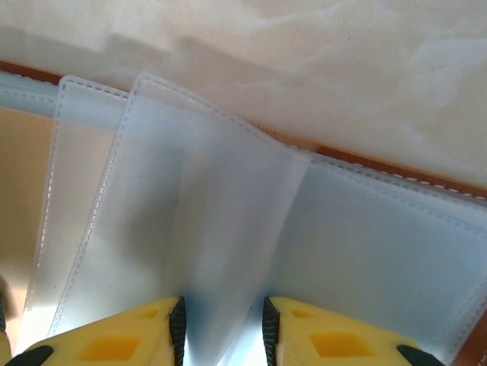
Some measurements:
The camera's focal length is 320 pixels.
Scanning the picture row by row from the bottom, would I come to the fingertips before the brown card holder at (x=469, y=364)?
No
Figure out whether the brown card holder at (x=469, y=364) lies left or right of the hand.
Right
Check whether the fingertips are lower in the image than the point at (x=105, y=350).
No
